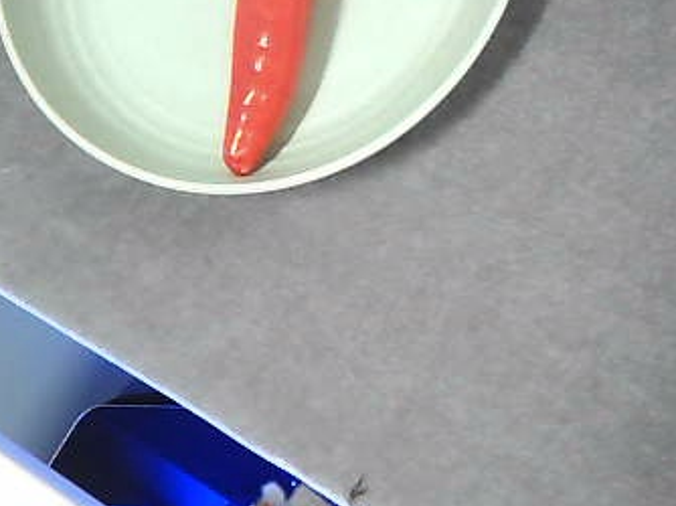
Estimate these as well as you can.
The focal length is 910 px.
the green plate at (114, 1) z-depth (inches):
14.7
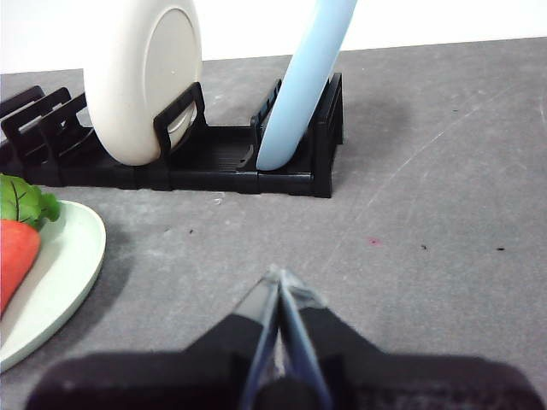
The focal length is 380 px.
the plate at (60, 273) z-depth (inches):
12.6
